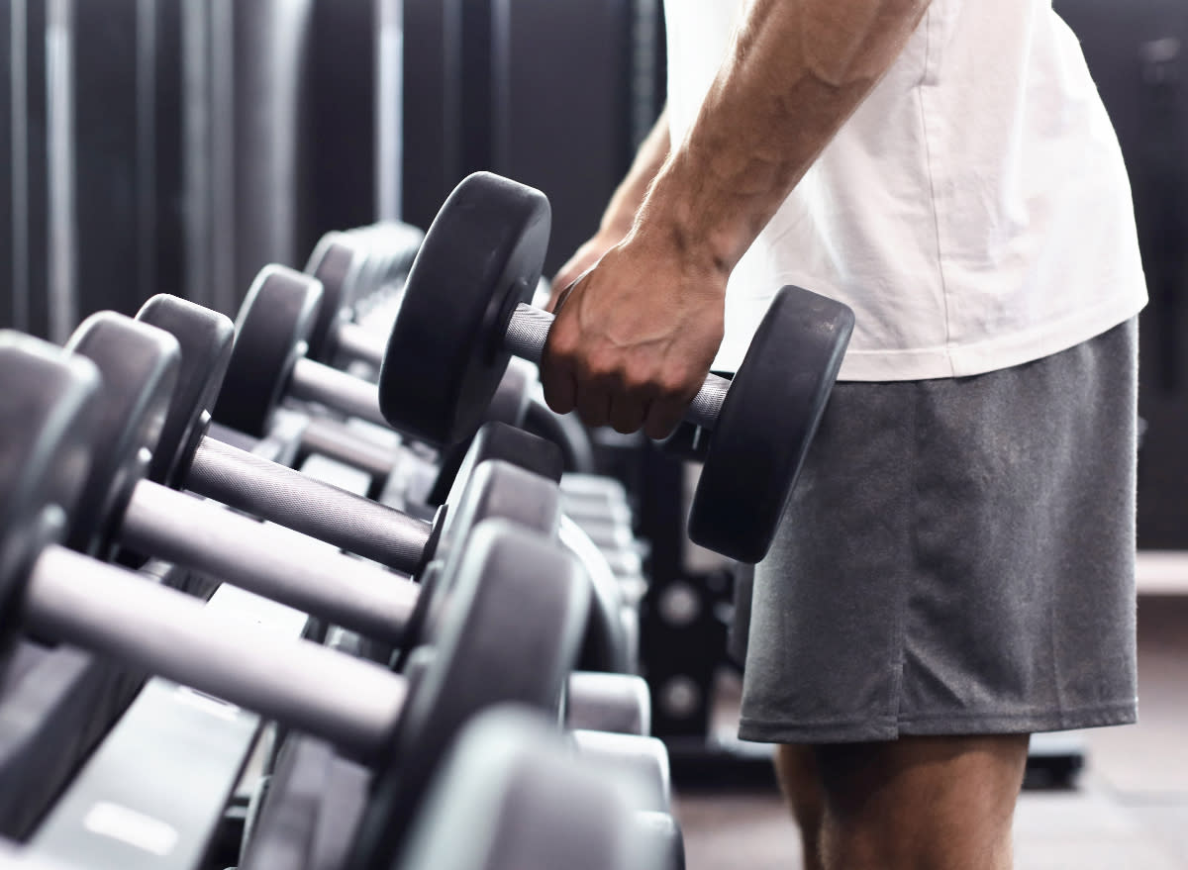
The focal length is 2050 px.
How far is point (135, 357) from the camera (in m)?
0.992
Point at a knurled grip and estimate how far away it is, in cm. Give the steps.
Position in the image: (309, 507)
Opposite edges: (195, 461), (423, 551)
Size in pixels = √((423 − 195)² + (551 − 461)²) = 245 px
Actual size ≈ 14.3 cm
Depth = focal length × actual size / size in pixels = 2050 × 14.3 / 245 = 119.7 cm
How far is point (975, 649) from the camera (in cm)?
138.8
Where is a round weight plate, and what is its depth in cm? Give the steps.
Position in the image: (767, 424)
Opposite edges: (718, 551), (818, 295)
Size in pixels = √((818 − 718)² + (551 − 295)²) = 275 px
Actual size ≈ 17.2 cm
Depth = focal length × actual size / size in pixels = 2050 × 17.2 / 275 = 128.2 cm
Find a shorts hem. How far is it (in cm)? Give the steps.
Position in the image: (935, 726)
Opposite edges: (739, 733), (1135, 716)
Size in pixels = √((1135 − 739)² + (733 − 716)²) = 396 px
Actual size ≈ 26.8 cm
Depth = focal length × actual size / size in pixels = 2050 × 26.8 / 396 = 138.7 cm
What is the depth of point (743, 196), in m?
1.326
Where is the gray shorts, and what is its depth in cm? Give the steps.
Position in the image: (956, 560)
Opposite edges: (742, 738), (1135, 385)
Size in pixels = √((1135 − 742)² + (738 − 385)²) = 528 px
Actual size ≈ 36.0 cm
Depth = focal length × actual size / size in pixels = 2050 × 36.0 / 528 = 139.8 cm
